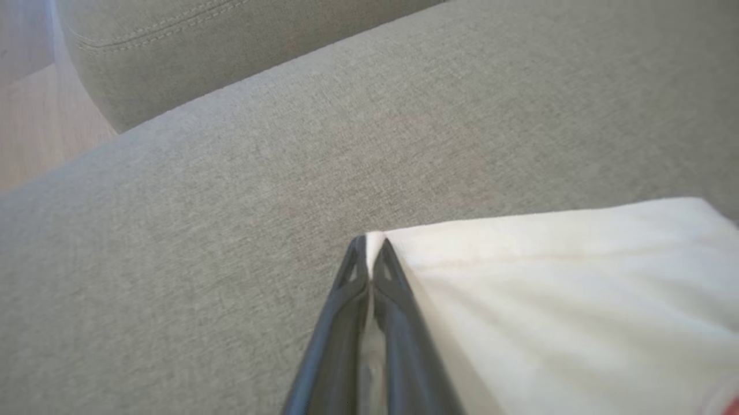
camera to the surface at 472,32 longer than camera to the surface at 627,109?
yep
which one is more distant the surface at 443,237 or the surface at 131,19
the surface at 131,19
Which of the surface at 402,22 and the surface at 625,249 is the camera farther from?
the surface at 402,22
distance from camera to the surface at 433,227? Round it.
10 cm
